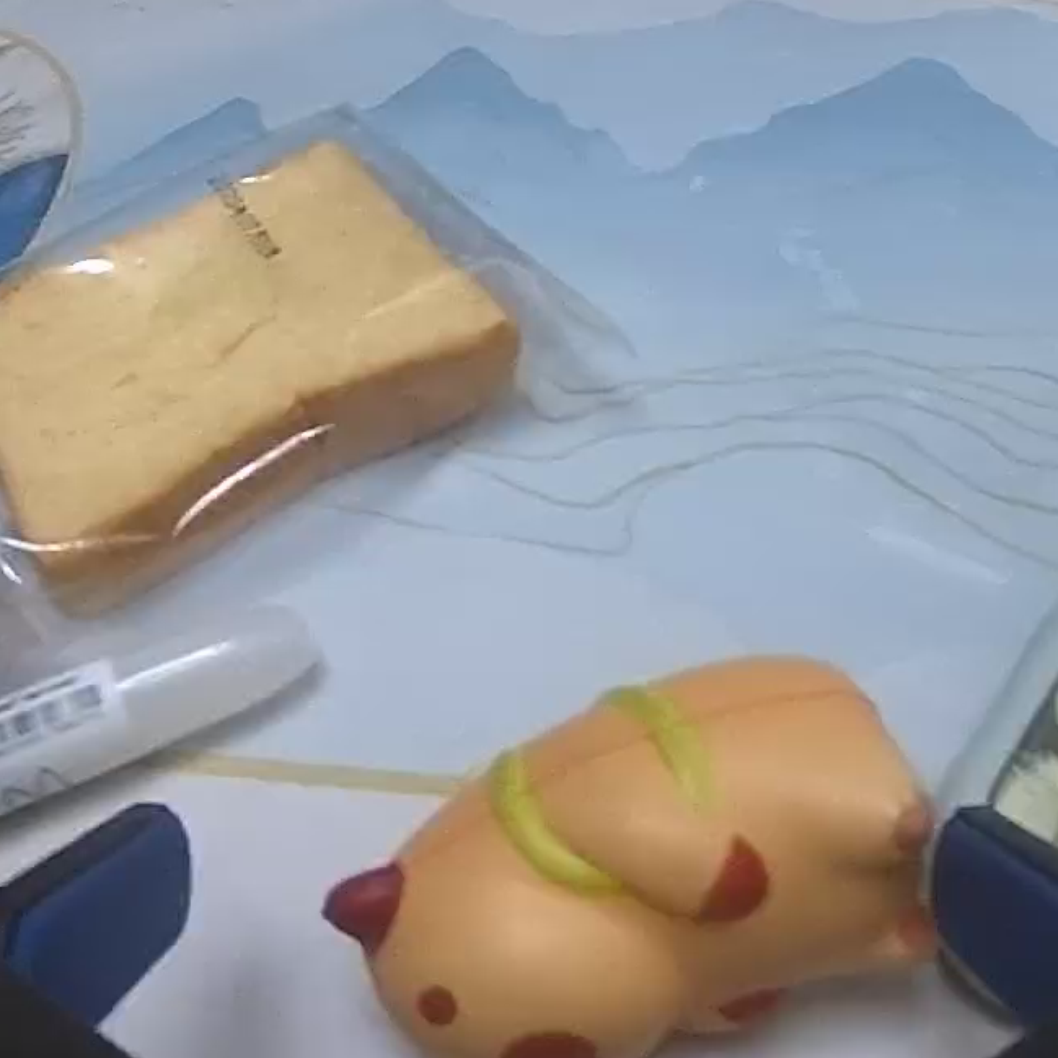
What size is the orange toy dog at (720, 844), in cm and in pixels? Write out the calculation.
Actual size ≈ 7.2 cm
Edges: (370, 976), (912, 772)
Size in pixels = sqrt((912 - 370)^2 + (976 - 772)^2) = 579 px
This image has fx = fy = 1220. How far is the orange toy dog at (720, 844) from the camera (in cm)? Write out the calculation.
Distance = focal length * actual size / size in pixels = 1220 * 7.2 / 579 = 15.2 cm
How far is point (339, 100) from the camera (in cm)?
31.7
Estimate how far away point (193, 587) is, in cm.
21.8
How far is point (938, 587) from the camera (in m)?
0.217
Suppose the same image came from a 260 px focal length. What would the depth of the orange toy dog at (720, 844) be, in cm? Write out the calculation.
Distance = focal length * actual size / size in pixels = 260 * 7.2 / 579 = 3.2 cm
